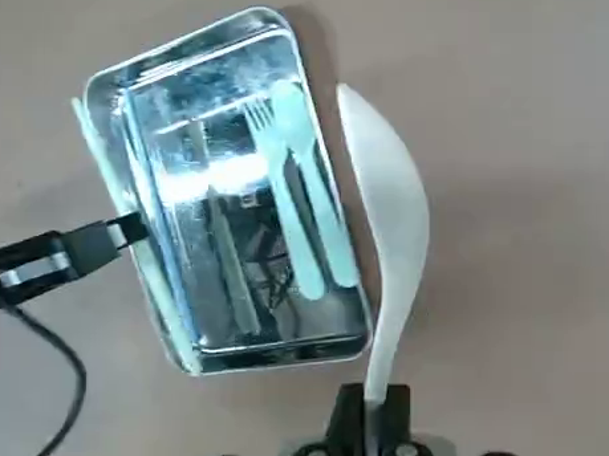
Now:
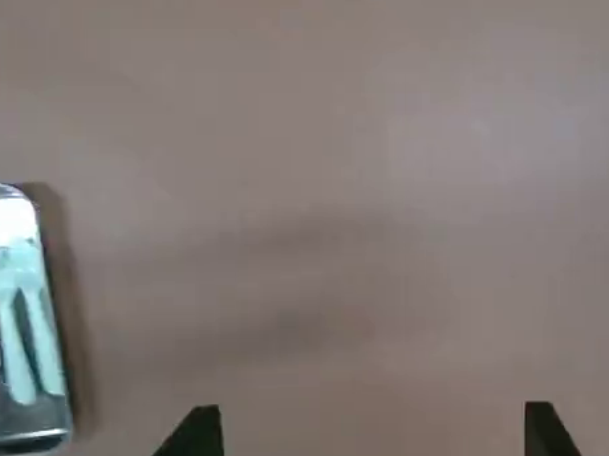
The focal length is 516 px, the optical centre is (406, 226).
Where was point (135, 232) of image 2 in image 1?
[429, 46]
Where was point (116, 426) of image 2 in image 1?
[424, 327]
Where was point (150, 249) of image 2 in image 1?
[452, 69]
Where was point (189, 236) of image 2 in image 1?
[509, 38]
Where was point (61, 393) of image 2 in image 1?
[354, 283]
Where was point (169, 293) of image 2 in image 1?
[485, 133]
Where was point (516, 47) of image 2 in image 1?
out of view
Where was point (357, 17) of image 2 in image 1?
out of view
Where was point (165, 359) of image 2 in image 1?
[485, 233]
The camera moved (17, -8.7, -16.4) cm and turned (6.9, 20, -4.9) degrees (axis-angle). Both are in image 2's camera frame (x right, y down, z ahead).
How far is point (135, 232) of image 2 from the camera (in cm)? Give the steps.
Match in image 1: (429, 46)
Lens distortion: small
Without the rotation = (429, 46) rotated by (-6.9, -20, 4.9) degrees = (259, 103)
Parallax in y = 103 − 232 = -129 px
Pixels from centre = 103 − 226 = -123 px
Depth = (focal length × move down − pixels from centre × move ahead) ÷ parallax = (516 × (-8.7) − (-123) × (-16.4)) ÷ (-129) = (-4489.2 − 2017.2) ÷ (-129) = -6506.4 ÷ (-129) = 50.4 cm
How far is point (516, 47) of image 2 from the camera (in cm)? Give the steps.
Match in image 1: out of view, so can't triangulate
Depth by eye ≈ 48.8 cm
